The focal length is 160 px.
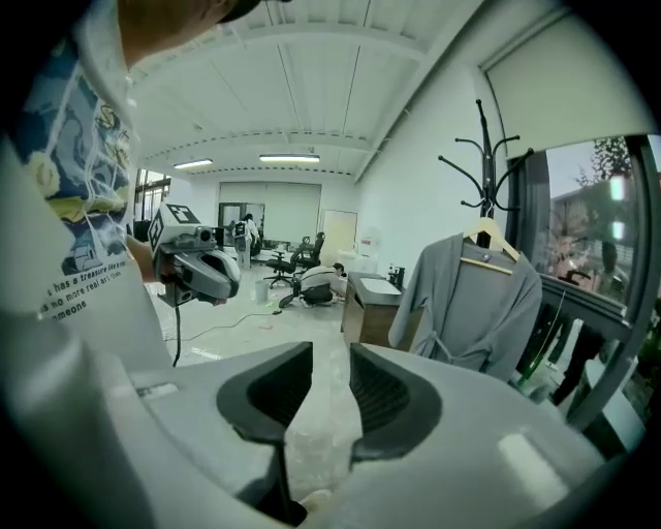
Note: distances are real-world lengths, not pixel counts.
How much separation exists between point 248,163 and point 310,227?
8.656 feet

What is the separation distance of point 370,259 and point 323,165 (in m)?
3.15

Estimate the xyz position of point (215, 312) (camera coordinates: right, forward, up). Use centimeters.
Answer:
(-157.5, 177.0, -65.1)

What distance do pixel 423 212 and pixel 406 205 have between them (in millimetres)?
367

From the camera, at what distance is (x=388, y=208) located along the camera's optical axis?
199.8cm

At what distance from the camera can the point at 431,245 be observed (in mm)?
558

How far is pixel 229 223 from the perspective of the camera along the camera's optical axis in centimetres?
443.2

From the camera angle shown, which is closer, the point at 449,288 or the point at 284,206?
the point at 449,288

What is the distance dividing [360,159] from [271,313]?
3673 mm

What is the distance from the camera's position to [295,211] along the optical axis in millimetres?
4470

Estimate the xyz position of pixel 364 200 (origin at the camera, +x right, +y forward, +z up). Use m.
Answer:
(0.773, 3.561, 1.530)

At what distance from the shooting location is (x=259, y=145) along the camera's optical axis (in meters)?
2.40

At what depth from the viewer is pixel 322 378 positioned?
1.11 meters

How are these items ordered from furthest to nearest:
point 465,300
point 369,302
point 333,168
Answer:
point 333,168, point 369,302, point 465,300

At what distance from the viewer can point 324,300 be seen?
2.34 meters

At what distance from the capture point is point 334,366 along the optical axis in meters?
1.26

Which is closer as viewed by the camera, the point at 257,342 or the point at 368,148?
the point at 257,342
